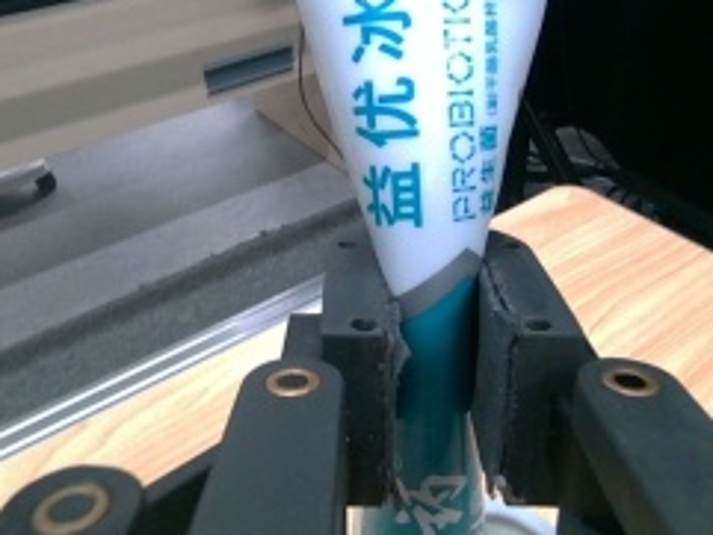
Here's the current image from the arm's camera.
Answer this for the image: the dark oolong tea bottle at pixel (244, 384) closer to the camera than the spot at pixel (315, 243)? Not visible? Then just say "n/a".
n/a
Which is the more faraway one, the spot at pixel (489, 96) or the spot at pixel (113, 285)?
The spot at pixel (113, 285).
